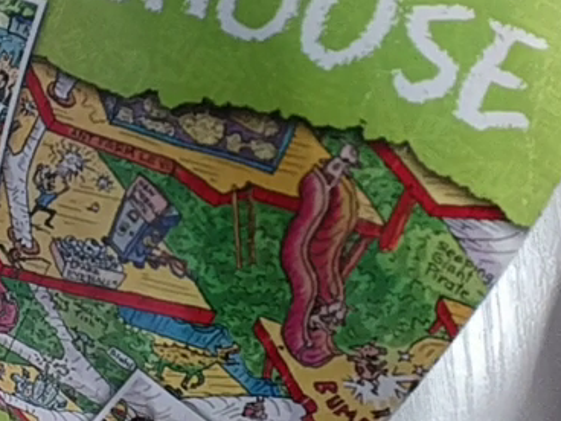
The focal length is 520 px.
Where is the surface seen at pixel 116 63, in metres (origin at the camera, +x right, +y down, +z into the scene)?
(-0.025, -0.023, 0.075)

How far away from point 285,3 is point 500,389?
0.314 ft

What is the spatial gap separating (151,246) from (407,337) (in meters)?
0.04

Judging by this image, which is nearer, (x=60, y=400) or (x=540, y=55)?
(x=540, y=55)

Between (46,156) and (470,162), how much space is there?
6.7cm

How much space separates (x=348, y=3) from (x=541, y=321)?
0.08m

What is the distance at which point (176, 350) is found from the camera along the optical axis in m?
0.09

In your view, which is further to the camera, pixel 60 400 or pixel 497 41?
pixel 60 400

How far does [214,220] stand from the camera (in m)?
0.08

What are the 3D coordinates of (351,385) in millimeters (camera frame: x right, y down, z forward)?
(12, 29, 82)

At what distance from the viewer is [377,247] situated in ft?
0.25

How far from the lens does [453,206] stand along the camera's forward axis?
7.3cm

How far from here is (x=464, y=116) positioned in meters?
0.07

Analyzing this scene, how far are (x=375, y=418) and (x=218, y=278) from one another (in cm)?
3.6

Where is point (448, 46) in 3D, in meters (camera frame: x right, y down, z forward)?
(0.024, -0.023, 0.068)

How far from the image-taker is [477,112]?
70 millimetres

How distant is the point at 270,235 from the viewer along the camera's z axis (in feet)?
0.26

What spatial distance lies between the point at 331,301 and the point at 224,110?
0.03 m

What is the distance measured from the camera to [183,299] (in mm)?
83

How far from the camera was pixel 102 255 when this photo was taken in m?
0.08
